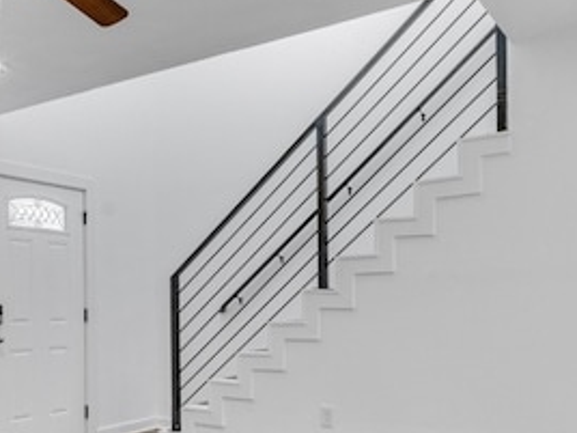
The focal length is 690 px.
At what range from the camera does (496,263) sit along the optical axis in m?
3.82

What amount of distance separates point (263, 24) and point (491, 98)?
162 centimetres

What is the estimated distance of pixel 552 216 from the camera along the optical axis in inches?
147

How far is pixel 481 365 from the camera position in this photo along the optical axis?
377 centimetres

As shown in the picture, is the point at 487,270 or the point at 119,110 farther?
the point at 119,110

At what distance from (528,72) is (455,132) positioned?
82cm

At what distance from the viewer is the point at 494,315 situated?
3.78 m

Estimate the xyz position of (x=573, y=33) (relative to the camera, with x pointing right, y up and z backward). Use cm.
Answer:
(144, 91, -383)

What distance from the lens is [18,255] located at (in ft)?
16.6

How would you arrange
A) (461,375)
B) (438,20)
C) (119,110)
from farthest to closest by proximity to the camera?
(119,110), (438,20), (461,375)

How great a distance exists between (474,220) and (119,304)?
10.8 ft

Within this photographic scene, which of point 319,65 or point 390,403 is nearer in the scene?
point 390,403

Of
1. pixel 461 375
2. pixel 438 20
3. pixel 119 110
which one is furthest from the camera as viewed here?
pixel 119 110

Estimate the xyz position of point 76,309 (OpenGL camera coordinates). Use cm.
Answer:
(-176, -77, -549)

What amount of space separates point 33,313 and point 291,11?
3.10 metres

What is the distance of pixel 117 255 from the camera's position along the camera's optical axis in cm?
595

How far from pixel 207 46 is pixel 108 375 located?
3.14m

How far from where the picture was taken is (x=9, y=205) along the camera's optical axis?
5044 millimetres

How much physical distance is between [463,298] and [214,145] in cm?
300

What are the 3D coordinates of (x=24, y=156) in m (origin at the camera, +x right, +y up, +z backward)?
(-2.04, 0.46, -5.22)

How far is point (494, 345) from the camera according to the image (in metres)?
3.76

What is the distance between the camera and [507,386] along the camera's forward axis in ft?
12.1

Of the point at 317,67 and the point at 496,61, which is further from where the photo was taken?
the point at 317,67
